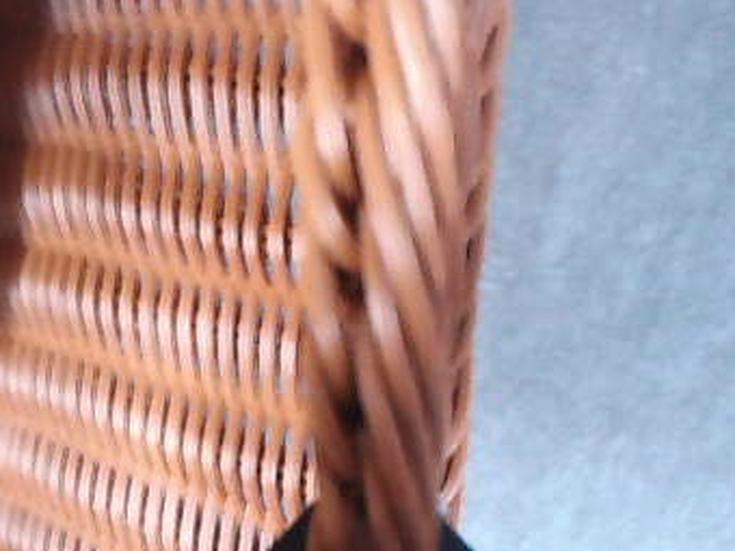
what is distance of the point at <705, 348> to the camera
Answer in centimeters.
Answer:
29.5 centimeters.
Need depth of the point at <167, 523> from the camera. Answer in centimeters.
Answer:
19.1 centimeters.
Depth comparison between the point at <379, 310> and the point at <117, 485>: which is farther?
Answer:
The point at <117, 485>.
